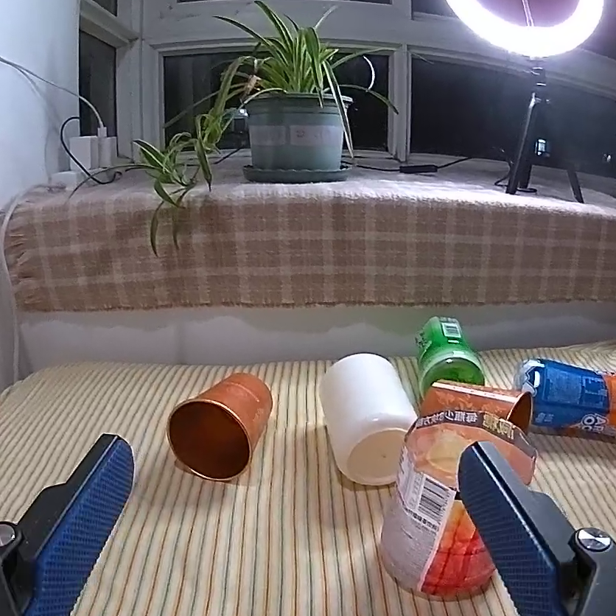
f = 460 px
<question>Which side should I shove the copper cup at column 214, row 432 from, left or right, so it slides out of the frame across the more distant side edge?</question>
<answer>Left</answer>
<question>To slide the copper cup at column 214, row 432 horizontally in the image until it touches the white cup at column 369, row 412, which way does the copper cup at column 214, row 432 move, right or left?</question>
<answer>Right</answer>
